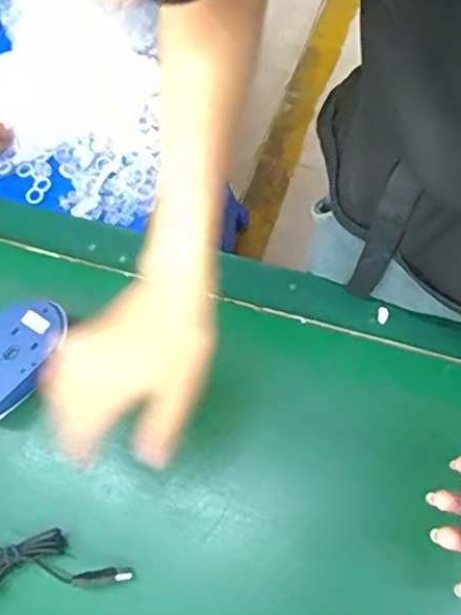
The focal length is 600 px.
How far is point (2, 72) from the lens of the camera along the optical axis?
0.97 m

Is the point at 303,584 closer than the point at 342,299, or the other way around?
the point at 303,584

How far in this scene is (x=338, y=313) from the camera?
1.912 feet

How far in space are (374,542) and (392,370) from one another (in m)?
0.15

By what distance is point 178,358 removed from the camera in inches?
16.98

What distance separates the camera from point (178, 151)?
0.43 meters

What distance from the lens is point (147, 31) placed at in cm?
96.3

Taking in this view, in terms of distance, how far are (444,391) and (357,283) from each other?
130 mm

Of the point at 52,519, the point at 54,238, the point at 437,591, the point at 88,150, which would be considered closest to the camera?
the point at 437,591

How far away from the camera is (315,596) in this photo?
0.50 m

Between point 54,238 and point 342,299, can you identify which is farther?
point 54,238

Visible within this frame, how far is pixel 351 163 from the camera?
448 mm

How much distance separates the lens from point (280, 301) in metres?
0.60

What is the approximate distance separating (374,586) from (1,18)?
997mm

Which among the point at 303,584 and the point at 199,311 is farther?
the point at 303,584

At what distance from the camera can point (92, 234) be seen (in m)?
0.66

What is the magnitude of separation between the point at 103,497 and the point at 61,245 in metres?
0.27

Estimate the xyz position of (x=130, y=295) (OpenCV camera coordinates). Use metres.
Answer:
(-0.076, -0.010, 0.464)

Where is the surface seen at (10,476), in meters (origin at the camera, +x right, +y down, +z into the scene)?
(-0.199, 0.153, 0.559)

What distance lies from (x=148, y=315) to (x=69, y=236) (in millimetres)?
262

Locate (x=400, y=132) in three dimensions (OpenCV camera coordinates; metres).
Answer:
(0.106, -0.109, 0.363)

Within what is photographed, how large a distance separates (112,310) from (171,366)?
0.07 metres

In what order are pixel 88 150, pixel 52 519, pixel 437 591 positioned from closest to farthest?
1. pixel 437 591
2. pixel 52 519
3. pixel 88 150
